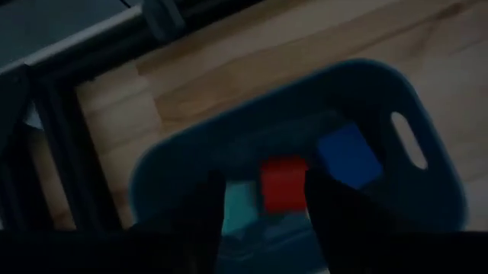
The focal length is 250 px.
Q1. how far the red block at <284, 170> from gripper fingers
A1. 4.6 centimetres.

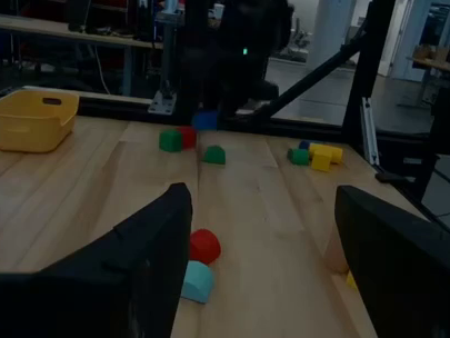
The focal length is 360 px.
Q2. how far the light blue block at <198, 282> from gripper fingers
A2. 23.5 centimetres.

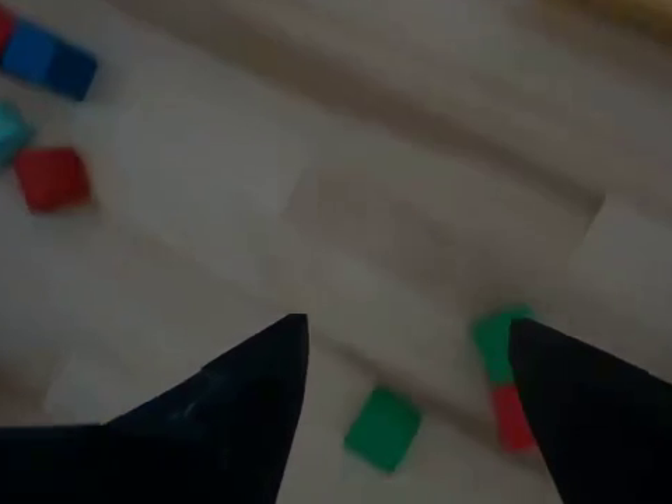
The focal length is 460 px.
Q3. how far the blue block at <51, 63> from gripper fingers
A3. 27.3 centimetres.

